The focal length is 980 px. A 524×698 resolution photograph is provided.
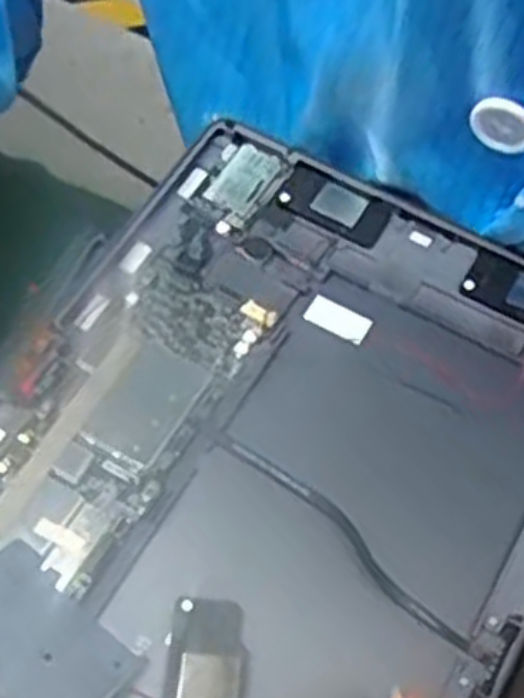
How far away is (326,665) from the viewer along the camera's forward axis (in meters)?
0.26

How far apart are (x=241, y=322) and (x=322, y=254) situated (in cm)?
3.9

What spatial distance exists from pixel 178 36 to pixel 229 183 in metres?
0.05

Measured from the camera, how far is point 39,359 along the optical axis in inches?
11.72

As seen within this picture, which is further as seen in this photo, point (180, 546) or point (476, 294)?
point (476, 294)

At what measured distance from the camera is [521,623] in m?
0.26

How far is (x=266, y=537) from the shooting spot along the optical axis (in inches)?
10.94

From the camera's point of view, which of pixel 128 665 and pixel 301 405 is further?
pixel 301 405

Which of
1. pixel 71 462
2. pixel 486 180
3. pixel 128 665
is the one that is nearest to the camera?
pixel 128 665

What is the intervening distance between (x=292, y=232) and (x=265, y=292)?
0.03 m

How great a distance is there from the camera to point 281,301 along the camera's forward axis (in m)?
0.32

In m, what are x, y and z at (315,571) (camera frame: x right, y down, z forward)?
(0.015, 0.063, 0.275)

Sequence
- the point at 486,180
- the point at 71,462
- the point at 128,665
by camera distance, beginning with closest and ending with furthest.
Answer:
1. the point at 128,665
2. the point at 71,462
3. the point at 486,180

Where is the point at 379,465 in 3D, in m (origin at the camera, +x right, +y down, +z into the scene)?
(0.037, 0.037, 0.309)

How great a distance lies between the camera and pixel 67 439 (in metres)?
0.28

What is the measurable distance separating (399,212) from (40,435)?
142 millimetres

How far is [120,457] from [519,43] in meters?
0.16

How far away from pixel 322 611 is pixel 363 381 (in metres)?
0.08

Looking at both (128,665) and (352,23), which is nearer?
(128,665)

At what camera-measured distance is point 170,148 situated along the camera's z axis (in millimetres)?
1475

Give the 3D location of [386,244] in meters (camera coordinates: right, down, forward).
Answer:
(0.041, -0.034, 0.334)

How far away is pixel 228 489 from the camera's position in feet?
0.93

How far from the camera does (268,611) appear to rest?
0.881 feet
